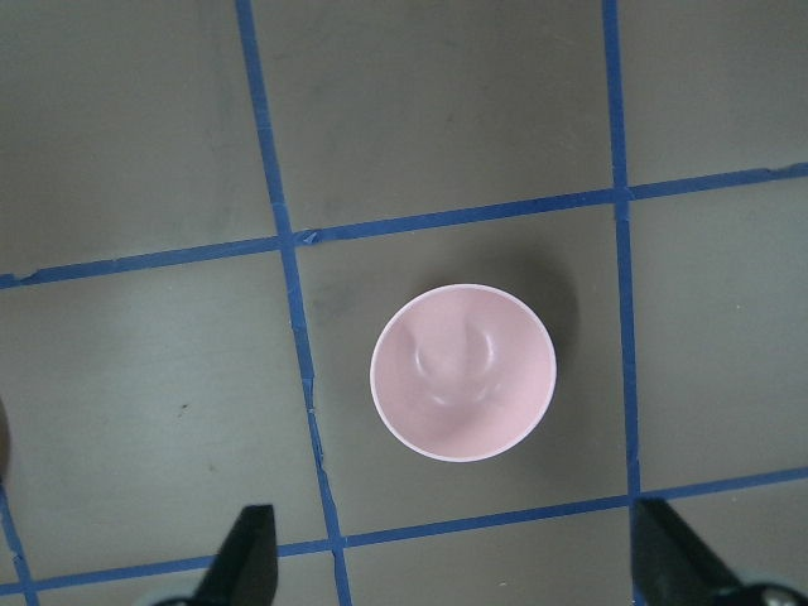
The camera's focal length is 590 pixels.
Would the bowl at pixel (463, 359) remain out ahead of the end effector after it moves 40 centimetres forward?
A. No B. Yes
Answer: A
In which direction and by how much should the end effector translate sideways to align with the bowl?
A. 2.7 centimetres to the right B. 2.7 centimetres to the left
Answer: A
